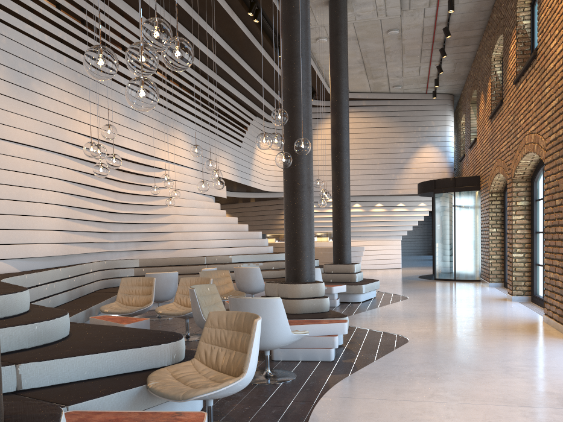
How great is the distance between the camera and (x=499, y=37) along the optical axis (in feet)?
37.3

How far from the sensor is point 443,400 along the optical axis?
3.91 m

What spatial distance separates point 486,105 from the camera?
13089mm

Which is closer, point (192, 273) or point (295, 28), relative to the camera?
point (295, 28)

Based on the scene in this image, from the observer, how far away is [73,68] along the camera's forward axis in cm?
795

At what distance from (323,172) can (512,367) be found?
14287 millimetres

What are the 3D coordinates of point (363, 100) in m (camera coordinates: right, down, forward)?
(2.82, -3.78, 18.82)

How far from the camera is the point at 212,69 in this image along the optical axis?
13.3 m

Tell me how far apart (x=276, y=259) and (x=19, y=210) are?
6617mm

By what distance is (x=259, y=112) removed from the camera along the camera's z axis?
1713 cm

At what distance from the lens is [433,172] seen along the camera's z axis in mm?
18832

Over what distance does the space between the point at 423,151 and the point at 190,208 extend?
1021 cm

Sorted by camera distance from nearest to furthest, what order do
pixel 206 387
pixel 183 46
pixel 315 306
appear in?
pixel 183 46 < pixel 206 387 < pixel 315 306

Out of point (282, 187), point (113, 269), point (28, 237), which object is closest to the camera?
point (28, 237)

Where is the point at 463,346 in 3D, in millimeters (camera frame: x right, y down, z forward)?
(2038, 1512, 5853)

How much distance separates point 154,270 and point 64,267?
3153mm

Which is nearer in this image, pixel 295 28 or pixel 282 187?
pixel 295 28

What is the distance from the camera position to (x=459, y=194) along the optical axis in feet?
46.8

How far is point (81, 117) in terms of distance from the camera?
318 inches

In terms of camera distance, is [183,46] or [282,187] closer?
[183,46]

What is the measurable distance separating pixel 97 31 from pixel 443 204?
968 cm

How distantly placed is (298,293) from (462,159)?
13984 millimetres

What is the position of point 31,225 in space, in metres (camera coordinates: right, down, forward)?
(-3.22, 0.19, 6.81)
